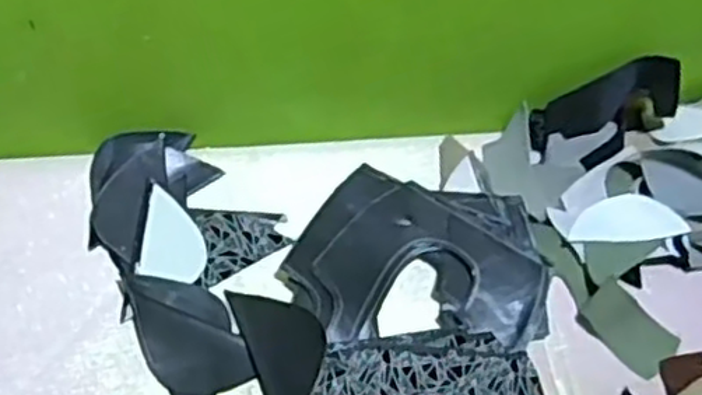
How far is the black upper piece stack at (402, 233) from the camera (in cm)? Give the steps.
Edges: (277, 270), (549, 272)
Actual size ≈ 24.0 cm
Apparent size = √((549 − 277)² + (272 − 270)²) = 272 px
Focal length ≈ 860 px
Distance from the camera = focal length × actual size ÷ apparent size = 860 × 24.0 ÷ 272 = 75.9 cm
